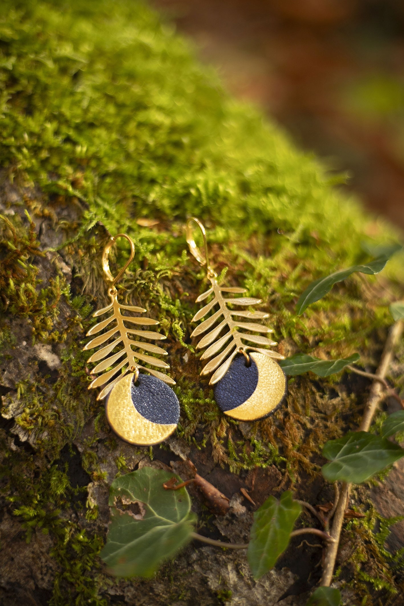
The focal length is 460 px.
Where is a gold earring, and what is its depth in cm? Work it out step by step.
Location: (132, 388)
Endpoints: (106, 244), (148, 444)
Size in the image = √((148 - 106)² + (444 - 244)²) = 204 px
True size ≈ 5.5 cm
Depth = focal length · true size / size in the image = 460 · 5.5 / 204 = 12.4 cm
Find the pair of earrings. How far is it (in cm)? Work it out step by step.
Location: (225, 353)
Endpoints: (89, 361), (278, 353)
Size in the image = √((278 - 89)² + (361 - 353)²) = 189 px
True size ≈ 5.2 cm
Depth = focal length · true size / size in the image = 460 · 5.2 / 189 = 12.7 cm
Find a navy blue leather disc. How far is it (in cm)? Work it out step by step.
Location: (236, 384)
Endpoints: (220, 409), (252, 359)
Size in the image = √((252 - 220)² + (409 - 359)²) = 59 px
True size ≈ 1.6 cm
Depth = focal length · true size / size in the image = 460 · 1.6 / 59 = 12.5 cm
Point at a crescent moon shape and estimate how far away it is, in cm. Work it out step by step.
Location: (142, 410)
Endpoints: (108, 396), (176, 424)
Size in the image = √((176 - 108)² + (424 - 396)²) = 74 px
True size ≈ 1.9 cm
Depth = focal length · true size / size in the image = 460 · 1.9 / 74 = 11.8 cm
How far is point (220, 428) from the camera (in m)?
0.12
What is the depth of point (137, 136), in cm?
17.3
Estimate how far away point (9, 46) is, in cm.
16.7
